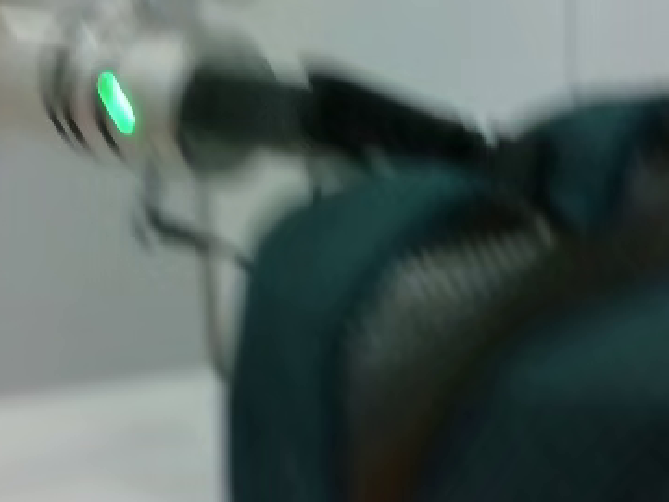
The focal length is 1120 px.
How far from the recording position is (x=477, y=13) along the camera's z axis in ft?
2.697

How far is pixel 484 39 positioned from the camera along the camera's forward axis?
0.818 meters

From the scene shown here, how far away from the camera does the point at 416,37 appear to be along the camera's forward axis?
0.890 meters

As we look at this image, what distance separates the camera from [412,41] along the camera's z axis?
89.5 centimetres

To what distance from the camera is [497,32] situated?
80.5 centimetres

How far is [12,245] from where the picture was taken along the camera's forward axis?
1.037 metres

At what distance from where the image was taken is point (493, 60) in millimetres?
814
